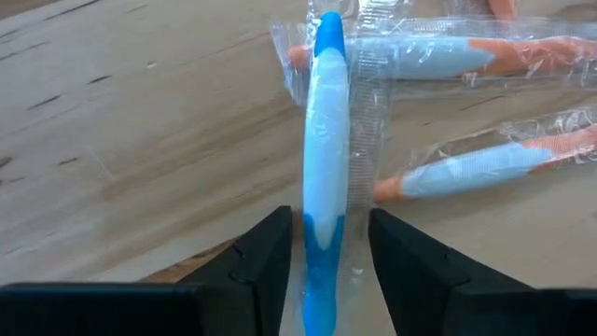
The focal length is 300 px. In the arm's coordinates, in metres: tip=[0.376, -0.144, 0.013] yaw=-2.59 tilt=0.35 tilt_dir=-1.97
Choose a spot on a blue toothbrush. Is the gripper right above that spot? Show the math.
Blue toothbrush: pixel (325, 140)
Spot straight below the gripper: (328, 223)
Error right in the image: about -0.007 m
Error up in the image: about 0.030 m
Image right, in the arm's axes = (cos(yaw), sin(yaw)) = (cos(-2.59), sin(-2.59)) = (-0.852, -0.524)
Image up, in the arm's axes = (-sin(yaw), cos(yaw)) = (0.524, -0.852)
Move = error right * image right + error up * image up = -0.007 * (-0.852, -0.524) + 0.030 * (0.524, -0.852) = (0.022, -0.022) m
New position = tip + move = (0.376, -0.144) + (0.022, -0.022) = (0.398, -0.166) m
Distance to move = sqrt(0.022^2 + (-0.022)^2) = 0.031 m
Lined up (within 0.02 m)? 0.031 >= 0.02, so no
